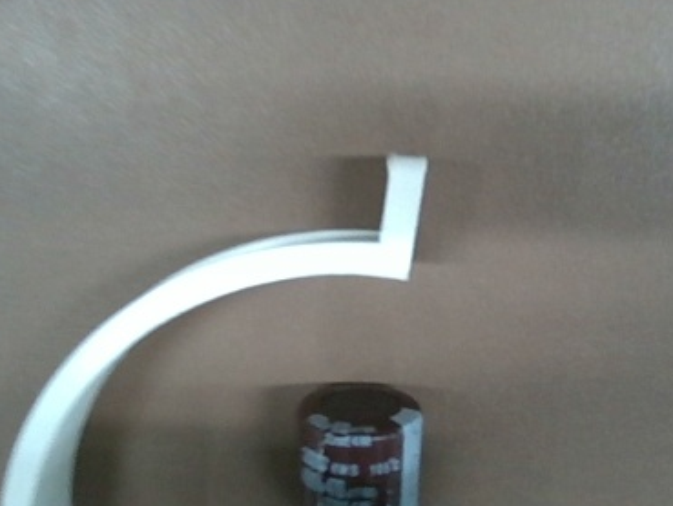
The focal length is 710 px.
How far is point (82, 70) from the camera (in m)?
0.160
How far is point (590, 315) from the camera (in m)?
0.181
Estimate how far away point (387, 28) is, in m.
0.161
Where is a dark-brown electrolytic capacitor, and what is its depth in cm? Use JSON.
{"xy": [354, 492], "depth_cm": 16.0}
